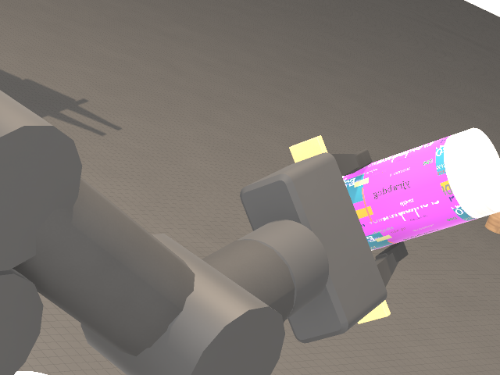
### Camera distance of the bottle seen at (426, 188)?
0.755 metres.

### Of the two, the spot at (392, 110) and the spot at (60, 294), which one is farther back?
The spot at (392, 110).

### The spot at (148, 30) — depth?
2.078 metres.

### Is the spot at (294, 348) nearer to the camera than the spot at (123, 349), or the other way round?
The spot at (123, 349).

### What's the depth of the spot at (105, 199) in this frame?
0.546 metres.

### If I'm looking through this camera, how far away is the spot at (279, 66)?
2.174 metres.

